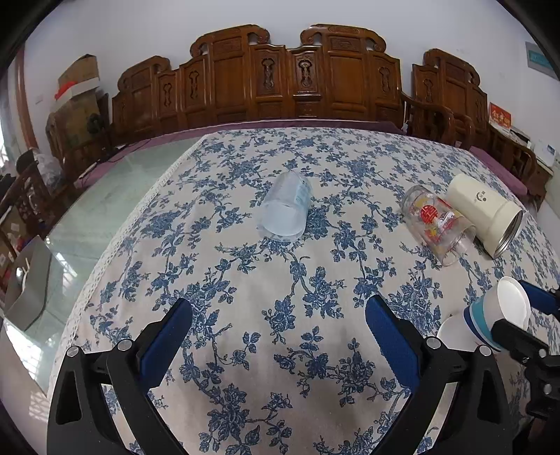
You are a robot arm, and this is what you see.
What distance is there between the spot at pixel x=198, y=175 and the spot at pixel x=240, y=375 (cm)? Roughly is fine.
It's about 38 cm.

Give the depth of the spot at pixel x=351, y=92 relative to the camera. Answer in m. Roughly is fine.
Looks like 1.00 m.

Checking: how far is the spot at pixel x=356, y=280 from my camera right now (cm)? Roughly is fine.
The spot at pixel x=356, y=280 sits about 22 cm away.

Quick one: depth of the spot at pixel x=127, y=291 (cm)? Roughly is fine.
It's about 22 cm away.

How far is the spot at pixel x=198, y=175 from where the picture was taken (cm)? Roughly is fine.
About 41 cm.

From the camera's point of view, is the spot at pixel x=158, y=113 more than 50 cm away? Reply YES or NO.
YES.

